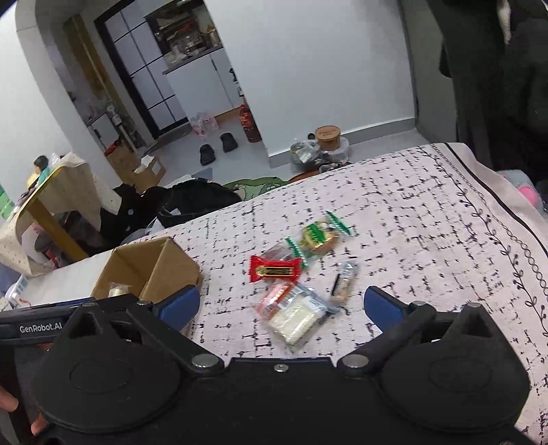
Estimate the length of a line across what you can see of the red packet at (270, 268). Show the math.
True size: about 7.1 cm
Edges: (249, 268), (301, 270)
Size in pixels = sqrt((301 - 249)^2 + (270 - 268)^2) = 52 px
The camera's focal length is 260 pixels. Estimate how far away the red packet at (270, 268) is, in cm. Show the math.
Distance from the camera = focal length * true size / size in pixels = 260 * 7.1 / 52 = 35.5 cm
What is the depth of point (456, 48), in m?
0.252
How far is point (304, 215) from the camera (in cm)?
42.0
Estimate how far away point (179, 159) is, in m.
2.113
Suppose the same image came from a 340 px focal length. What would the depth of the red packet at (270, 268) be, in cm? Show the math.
Distance from the camera = focal length * true size / size in pixels = 340 * 7.1 / 52 = 46.4 cm
